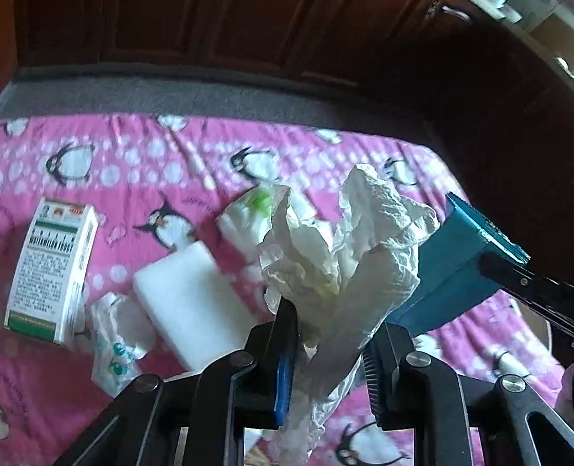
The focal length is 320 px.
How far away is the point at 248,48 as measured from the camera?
3.507 feet

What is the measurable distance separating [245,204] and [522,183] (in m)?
1.263

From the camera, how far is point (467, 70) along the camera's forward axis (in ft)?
3.961

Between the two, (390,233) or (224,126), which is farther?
(224,126)

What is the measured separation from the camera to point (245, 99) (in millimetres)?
1182

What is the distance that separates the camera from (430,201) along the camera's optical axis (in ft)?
1.246

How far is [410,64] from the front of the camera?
4.029ft

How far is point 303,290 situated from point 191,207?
0.190 metres

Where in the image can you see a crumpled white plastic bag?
(348,264)

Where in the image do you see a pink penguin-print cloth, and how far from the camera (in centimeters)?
(137, 156), 27.4 centimeters

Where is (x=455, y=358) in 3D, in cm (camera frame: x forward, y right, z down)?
(26.8, 16.5, 12.9)

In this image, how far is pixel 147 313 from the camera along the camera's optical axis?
0.201 meters

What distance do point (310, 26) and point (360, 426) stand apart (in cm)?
123.6

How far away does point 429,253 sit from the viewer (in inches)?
8.21

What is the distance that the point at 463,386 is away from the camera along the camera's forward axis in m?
0.066

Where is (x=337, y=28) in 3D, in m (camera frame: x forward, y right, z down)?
(1.038, 0.174, -0.798)

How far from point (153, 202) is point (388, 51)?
129.3cm

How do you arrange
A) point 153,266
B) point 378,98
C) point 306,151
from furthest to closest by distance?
1. point 378,98
2. point 306,151
3. point 153,266

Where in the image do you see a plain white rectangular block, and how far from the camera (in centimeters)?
(189, 295), 20.0 centimeters

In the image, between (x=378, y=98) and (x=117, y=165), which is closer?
(x=117, y=165)
